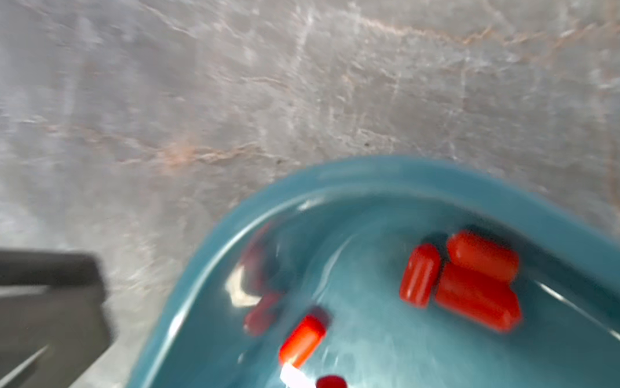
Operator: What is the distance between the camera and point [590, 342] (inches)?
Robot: 4.3 inches
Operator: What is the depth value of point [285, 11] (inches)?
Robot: 5.5 inches
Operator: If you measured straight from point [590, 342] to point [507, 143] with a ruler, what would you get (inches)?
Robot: 2.3 inches
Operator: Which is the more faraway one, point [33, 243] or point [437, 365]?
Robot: Point [33, 243]
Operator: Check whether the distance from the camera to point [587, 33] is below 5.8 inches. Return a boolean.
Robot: True
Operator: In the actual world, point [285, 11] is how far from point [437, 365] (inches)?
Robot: 4.8 inches
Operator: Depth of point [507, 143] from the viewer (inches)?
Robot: 4.6 inches
